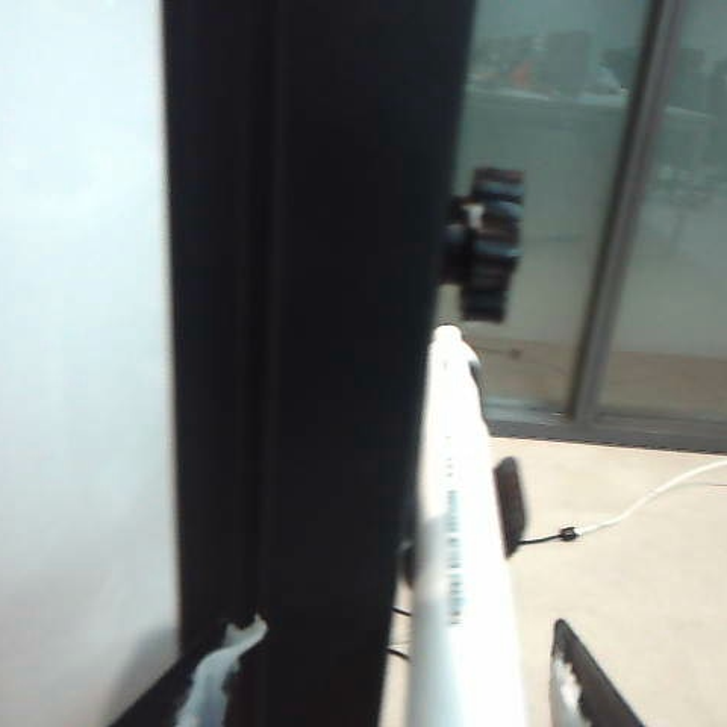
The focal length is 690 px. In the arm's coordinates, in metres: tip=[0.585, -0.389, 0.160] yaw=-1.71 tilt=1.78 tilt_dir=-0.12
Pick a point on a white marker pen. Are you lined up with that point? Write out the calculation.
White marker pen: pixel (461, 576)
Going straight down, the gripper lands at: (395, 629)
Error right in the picture ≈ 0.008 m
Error up in the picture ≈ 0.004 m
Picture right, in the arm's axes = (cos(yaw), sin(yaw)) = (cos(-1.71), sin(-1.71)) = (-0.139, -0.990)
Picture up, in the arm's axes = (-sin(yaw), cos(yaw)) = (0.990, -0.139)
Move = error right × picture right + error up × picture up = 0.008 × (-0.139, -0.990) + 0.004 × (0.990, -0.139) = (0.003, -0.008) m
Goal = tip + move = (0.585, -0.389) + (0.003, -0.008) = (0.588, -0.397) m
Length of the move = √(0.003² + (-0.008)²) = 0.009 m
Lined up (within 0.02 m)? 0.009 < 0.02, so yes
